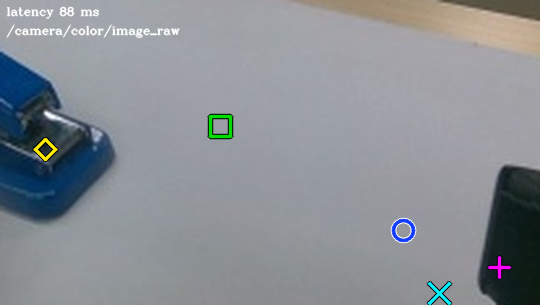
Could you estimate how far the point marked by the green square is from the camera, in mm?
254 mm
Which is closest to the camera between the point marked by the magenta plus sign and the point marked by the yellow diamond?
the point marked by the magenta plus sign
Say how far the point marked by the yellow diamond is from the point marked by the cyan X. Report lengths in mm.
145 mm
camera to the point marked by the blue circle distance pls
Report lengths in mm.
218 mm
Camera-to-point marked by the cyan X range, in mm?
197 mm
